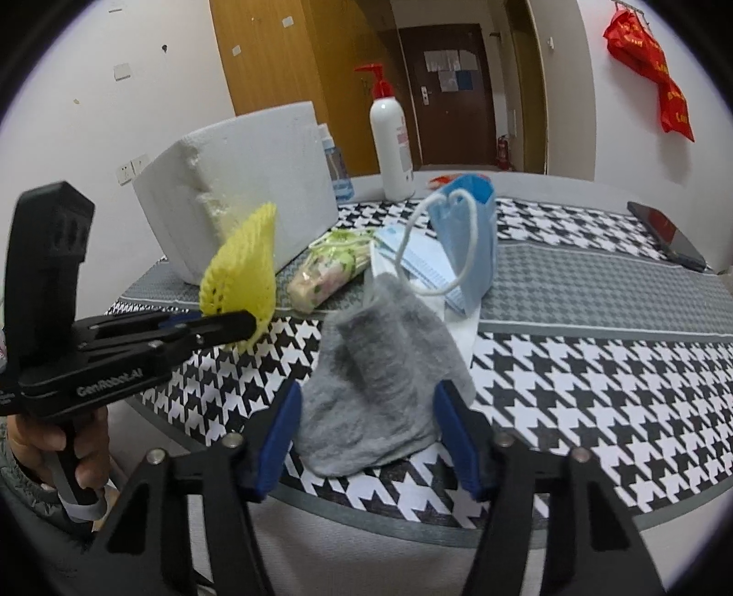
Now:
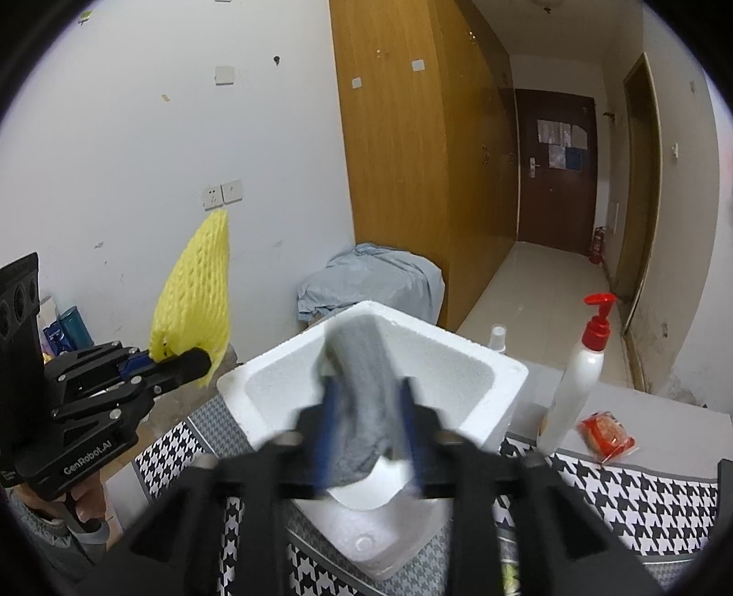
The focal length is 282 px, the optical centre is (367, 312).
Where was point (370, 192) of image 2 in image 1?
hidden
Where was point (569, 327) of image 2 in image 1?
hidden
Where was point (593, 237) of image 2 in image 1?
[497, 146]
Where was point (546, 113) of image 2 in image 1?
[432, 45]
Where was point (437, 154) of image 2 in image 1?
[313, 89]
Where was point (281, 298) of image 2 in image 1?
hidden
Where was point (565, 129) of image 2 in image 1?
[452, 55]
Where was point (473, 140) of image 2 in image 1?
[350, 75]
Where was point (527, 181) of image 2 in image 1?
[422, 109]
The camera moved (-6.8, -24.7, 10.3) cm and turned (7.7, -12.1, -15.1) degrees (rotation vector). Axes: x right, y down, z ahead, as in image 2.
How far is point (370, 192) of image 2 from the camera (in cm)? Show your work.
Match in image 1: hidden, so can't triangulate
Depth by eye ≈ 142.8 cm
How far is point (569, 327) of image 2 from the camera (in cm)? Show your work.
Match in image 1: hidden, so can't triangulate
Depth by eye ≈ 162.5 cm
